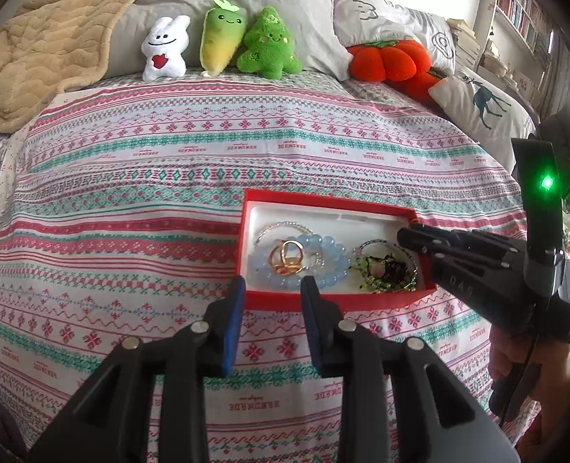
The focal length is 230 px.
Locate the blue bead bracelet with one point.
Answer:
[330,277]

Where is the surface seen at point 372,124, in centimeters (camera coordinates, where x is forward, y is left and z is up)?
(38.2, -16.8, 20.0)

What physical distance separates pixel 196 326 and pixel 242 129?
1.024 feet

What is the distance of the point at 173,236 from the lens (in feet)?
0.692

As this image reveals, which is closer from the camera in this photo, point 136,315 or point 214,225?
point 136,315

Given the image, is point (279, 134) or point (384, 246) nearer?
point (384, 246)

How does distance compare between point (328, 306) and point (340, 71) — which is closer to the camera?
point (328, 306)

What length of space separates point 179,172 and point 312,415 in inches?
11.45

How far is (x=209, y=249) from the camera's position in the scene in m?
0.221

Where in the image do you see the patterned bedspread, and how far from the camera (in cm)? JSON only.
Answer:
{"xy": [130, 221], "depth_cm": 20.9}

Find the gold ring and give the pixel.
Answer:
[287, 257]

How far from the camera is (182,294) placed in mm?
182

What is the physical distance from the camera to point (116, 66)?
385 mm

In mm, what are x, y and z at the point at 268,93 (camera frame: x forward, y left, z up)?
(355, 25, 242)

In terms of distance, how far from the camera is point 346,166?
33.2 cm

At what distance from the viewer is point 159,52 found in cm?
35.9

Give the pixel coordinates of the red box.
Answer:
[335,297]

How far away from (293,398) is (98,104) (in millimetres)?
531

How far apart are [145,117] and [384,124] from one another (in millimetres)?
438

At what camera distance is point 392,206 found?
222 mm

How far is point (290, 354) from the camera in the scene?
0.179m
